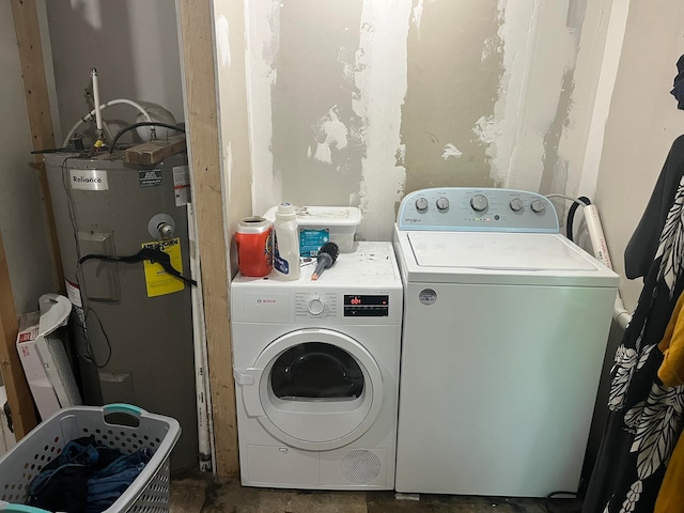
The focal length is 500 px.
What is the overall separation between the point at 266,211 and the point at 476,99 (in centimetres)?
100

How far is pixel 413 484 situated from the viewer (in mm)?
1842

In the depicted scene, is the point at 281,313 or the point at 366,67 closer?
the point at 281,313

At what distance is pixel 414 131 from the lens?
2096 millimetres

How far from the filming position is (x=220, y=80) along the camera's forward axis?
156cm

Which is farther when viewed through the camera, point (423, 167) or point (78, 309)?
point (423, 167)

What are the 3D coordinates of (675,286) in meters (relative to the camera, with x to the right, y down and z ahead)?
(0.69, 0.06, 1.03)

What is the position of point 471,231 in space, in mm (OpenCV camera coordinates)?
(530, -102, 2035)

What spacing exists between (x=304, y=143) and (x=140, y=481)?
1.39 meters

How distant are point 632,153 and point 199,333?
1.69 m

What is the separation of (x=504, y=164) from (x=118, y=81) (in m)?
1.64

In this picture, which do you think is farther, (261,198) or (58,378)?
(261,198)

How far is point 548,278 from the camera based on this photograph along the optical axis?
1564mm

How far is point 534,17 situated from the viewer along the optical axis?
1960 millimetres

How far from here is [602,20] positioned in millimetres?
1954

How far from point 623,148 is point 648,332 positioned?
1.03 metres

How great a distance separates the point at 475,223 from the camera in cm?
203

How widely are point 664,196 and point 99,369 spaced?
1.81 metres

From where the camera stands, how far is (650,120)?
169cm

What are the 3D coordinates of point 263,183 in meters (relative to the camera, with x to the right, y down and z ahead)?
(-0.34, -0.32, 2.17)

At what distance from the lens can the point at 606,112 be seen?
1982 millimetres
